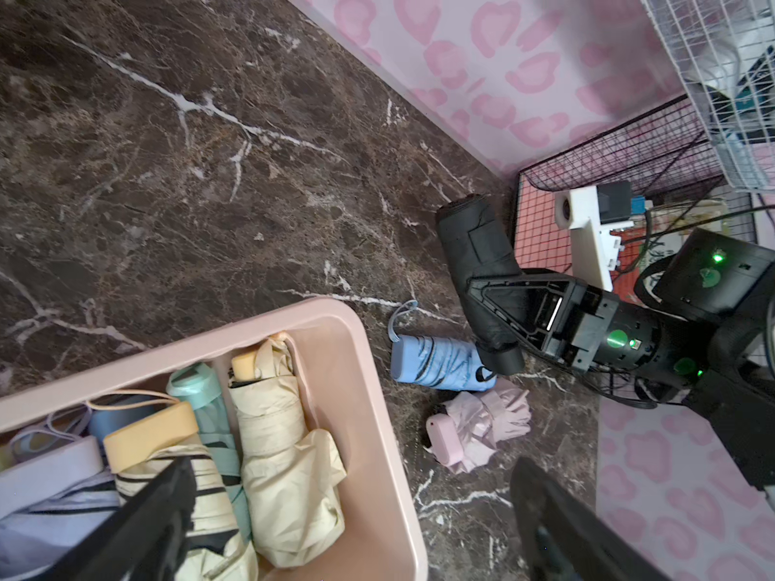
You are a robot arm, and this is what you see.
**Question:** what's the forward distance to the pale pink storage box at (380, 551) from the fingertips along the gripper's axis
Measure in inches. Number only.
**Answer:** 3.1

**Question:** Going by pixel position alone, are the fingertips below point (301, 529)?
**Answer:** no

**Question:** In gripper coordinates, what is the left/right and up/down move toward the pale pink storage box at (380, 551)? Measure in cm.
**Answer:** right by 2.2 and down by 19.8

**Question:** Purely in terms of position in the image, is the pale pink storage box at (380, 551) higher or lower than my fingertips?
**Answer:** lower

